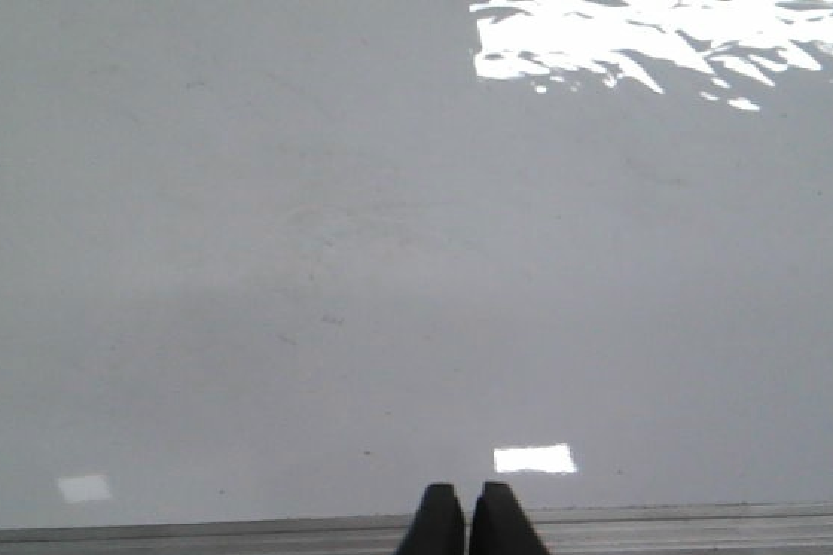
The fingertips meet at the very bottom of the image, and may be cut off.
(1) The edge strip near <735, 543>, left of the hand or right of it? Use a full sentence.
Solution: To grasp the edge strip near <735, 543>, the jaws have to slide right.
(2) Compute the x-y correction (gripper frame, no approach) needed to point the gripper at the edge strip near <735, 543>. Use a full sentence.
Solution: The sideways and vertical offset from the gripper's axis to the edge strip near <735, 543> is 65 millimeters right and 38 millimeters down.
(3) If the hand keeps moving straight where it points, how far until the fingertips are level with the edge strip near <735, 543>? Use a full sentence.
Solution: Depth-wise, along the approach, the edge strip near <735, 543> lies in front of the fingers by 48 millimeters.
